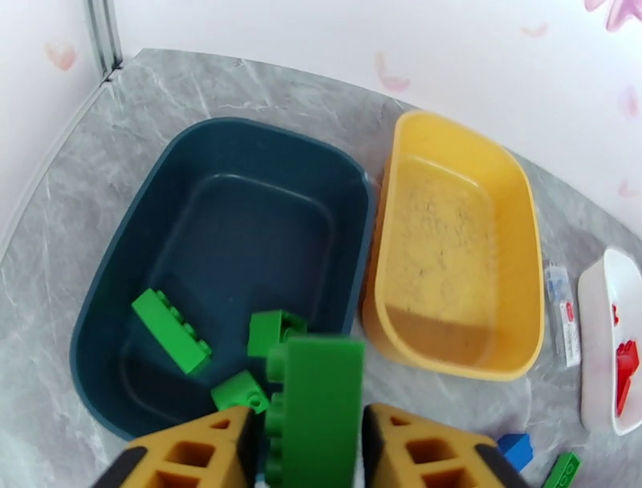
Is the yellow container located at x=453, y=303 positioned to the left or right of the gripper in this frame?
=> Right.
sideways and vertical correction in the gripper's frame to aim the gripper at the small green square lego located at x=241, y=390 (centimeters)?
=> Left 4.8 centimeters, down 9.1 centimeters.
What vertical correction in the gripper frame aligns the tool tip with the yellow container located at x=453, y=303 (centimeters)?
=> Down 9.2 centimeters.
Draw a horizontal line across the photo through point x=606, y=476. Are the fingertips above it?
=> Yes.
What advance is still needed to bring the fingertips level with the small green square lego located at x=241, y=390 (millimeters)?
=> 83 millimeters.
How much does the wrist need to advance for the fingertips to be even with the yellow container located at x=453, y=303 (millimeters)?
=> 177 millimeters.
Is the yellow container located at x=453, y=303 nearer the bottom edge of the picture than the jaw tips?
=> No.
